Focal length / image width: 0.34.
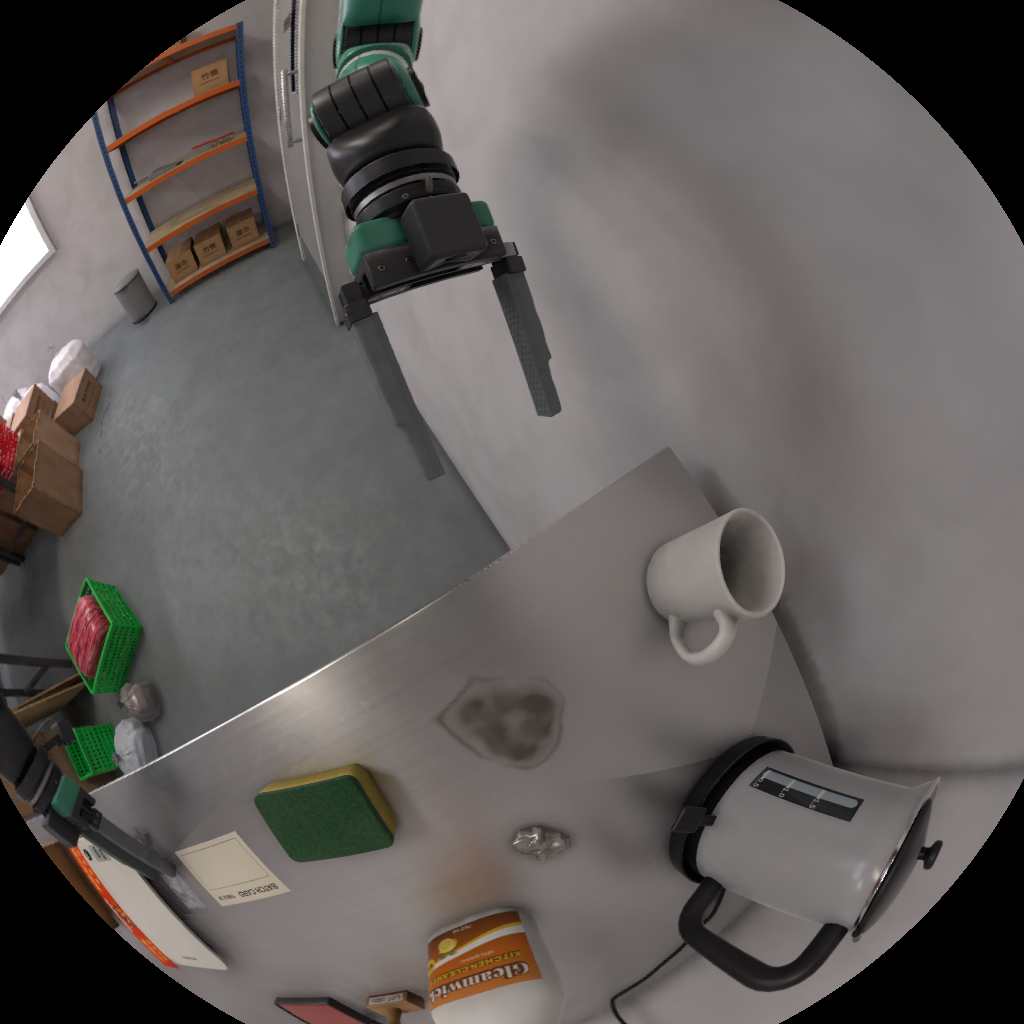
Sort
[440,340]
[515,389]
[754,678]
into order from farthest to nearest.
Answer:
[440,340]
[515,389]
[754,678]

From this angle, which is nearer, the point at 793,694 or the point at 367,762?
the point at 367,762

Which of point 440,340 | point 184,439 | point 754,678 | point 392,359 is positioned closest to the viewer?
point 392,359

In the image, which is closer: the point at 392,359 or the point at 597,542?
the point at 392,359

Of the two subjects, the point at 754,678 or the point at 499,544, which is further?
the point at 499,544

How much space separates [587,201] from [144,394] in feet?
7.536

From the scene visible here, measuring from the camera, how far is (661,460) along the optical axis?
0.330 meters

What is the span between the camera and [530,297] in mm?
190

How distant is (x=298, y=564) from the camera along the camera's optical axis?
104.8cm

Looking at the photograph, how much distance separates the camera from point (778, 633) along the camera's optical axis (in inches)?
11.62

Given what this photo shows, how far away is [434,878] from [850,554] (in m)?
0.486

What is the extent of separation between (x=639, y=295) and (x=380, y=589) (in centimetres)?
108.4

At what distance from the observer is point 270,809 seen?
140 millimetres

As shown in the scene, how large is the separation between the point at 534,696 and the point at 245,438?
4.982ft

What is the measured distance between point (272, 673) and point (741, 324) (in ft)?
4.684

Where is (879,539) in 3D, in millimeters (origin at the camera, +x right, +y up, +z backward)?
(346, -26, -195)

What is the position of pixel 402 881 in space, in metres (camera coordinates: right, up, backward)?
(-0.091, -0.306, -0.159)

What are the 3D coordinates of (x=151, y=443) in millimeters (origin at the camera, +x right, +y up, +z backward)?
(-1764, 335, -1020)

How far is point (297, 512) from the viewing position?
1.103 meters

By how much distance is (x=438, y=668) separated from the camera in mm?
232

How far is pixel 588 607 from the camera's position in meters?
0.268

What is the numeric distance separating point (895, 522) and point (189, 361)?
247.8 cm

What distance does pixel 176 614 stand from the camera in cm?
86.2
